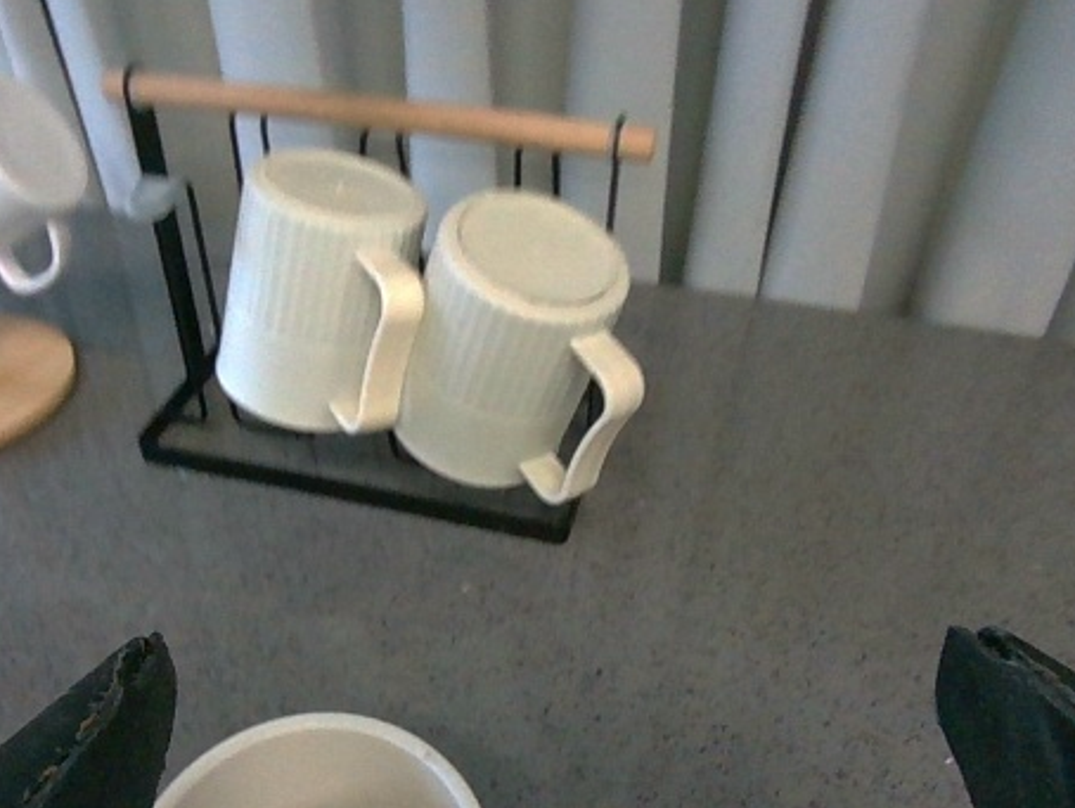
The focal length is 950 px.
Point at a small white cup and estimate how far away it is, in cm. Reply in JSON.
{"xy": [323, 295], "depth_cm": 37.7}
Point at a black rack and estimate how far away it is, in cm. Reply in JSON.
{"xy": [197, 432], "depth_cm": 51.1}
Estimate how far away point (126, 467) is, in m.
0.494
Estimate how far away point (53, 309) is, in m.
0.621
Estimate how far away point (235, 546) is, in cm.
44.9
